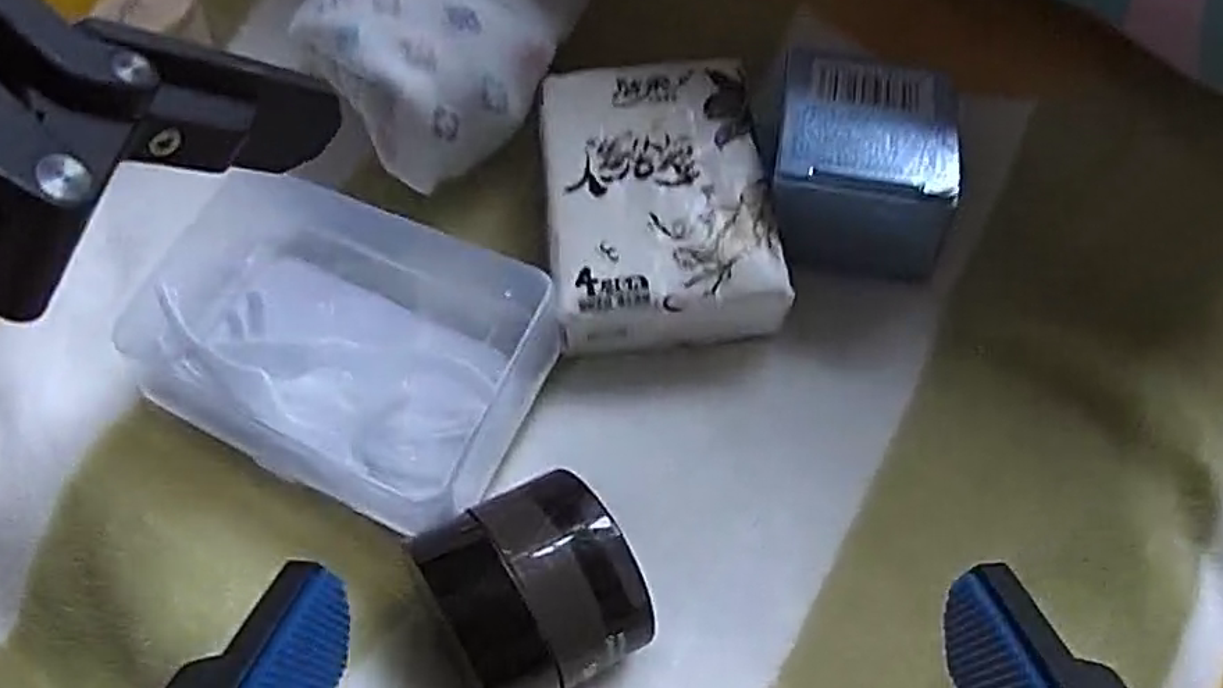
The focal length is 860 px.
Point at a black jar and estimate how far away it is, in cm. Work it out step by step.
Location: (534, 595)
Edge pixels: (491, 498), (584, 685)
Span in pixels = sqrt((584 - 491)**2 + (685 - 498)**2) = 209 px
Real span ~ 3.3 cm
Distance = focal length * real span / span in pixels = 860 * 3.3 / 209 = 13.6 cm
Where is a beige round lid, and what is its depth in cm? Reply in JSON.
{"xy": [161, 4], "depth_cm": 18.9}
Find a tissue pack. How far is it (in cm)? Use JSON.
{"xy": [662, 207], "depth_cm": 16.8}
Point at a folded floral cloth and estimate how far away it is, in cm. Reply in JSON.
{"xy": [432, 27], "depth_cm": 16.9}
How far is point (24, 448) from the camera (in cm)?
15.1
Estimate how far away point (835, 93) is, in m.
0.167
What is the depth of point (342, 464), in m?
0.150
